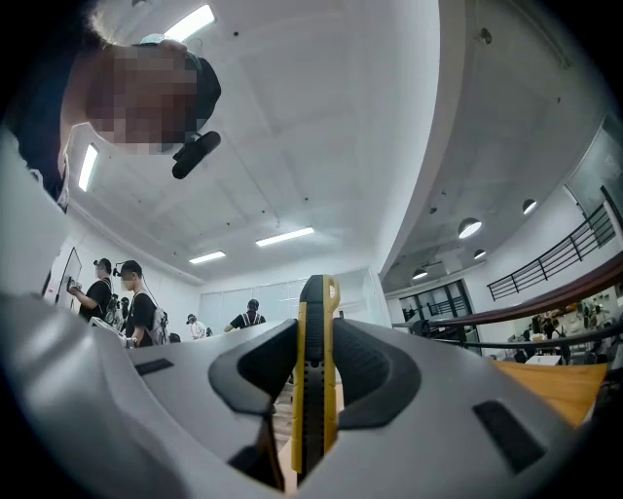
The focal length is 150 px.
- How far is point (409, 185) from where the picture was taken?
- Roughly 1264 millimetres
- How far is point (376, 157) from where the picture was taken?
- Roughly 1910 millimetres
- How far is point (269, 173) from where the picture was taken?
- Roughly 2672 millimetres
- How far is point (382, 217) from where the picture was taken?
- Roughly 2371 millimetres
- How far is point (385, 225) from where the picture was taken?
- Roughly 2249 millimetres
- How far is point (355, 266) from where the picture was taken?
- Roughly 3560 millimetres
